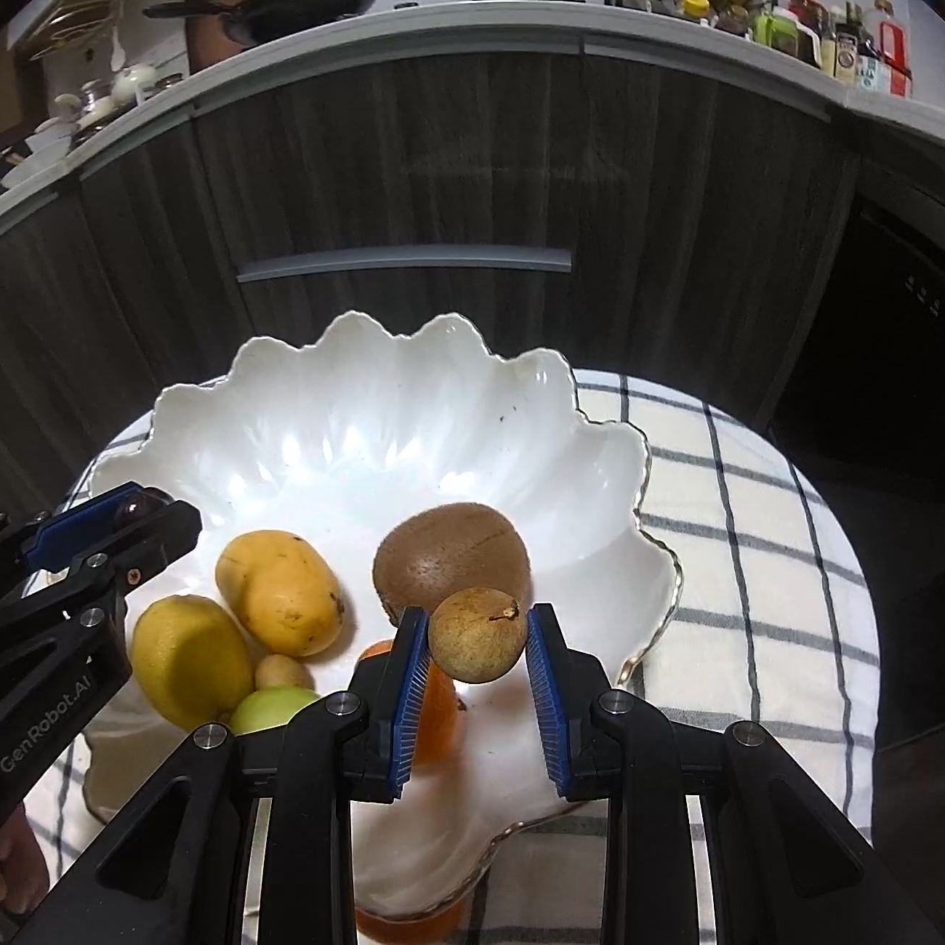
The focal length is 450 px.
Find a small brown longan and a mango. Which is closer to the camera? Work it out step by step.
Small brown longan: at (477, 636), depth ≈ 11.1 cm
Mango: at (280, 592), depth ≈ 16.9 cm
Depths: 11.1 < 16.9
Answer: small brown longan
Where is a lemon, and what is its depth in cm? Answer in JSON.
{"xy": [189, 658], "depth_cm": 13.7}
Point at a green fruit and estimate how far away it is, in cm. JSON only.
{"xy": [270, 709], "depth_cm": 12.9}
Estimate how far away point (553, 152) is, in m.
0.458
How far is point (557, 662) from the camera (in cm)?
9.0
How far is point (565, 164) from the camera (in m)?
0.470
